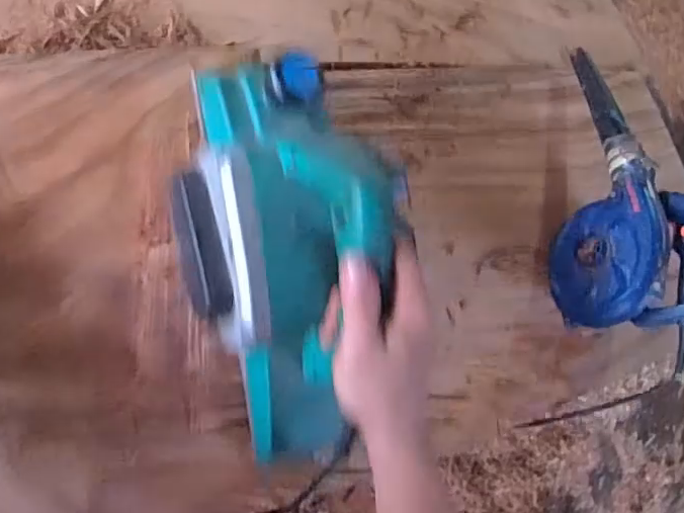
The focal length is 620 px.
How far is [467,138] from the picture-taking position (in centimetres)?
72.5

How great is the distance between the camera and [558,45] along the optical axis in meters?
0.844

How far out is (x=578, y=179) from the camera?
2.664 ft

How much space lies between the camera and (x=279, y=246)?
445 mm

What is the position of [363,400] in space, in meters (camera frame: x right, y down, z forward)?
(0.017, 0.091, 0.390)

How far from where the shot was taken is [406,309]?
1.321 feet

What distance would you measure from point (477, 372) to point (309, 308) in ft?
0.941

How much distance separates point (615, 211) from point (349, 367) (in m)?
0.438

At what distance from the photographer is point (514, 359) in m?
0.700

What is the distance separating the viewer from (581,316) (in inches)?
27.01

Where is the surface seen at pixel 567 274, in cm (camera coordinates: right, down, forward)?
(26.7, 2.8, 69.7)

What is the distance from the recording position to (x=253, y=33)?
61.9cm

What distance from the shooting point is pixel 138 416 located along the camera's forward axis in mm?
475

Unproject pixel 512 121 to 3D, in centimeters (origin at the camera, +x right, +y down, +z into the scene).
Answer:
(22.4, -16.2, 76.6)
